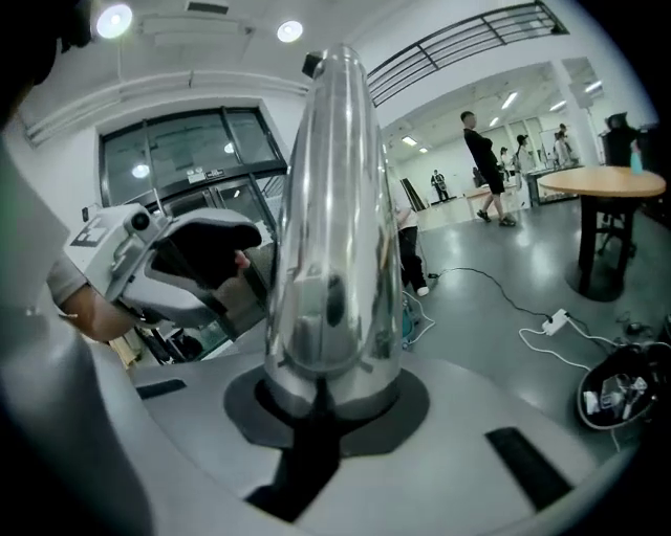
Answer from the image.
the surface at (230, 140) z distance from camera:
2.51 metres
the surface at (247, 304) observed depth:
2.51 metres
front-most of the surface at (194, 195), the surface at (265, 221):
the surface at (194, 195)
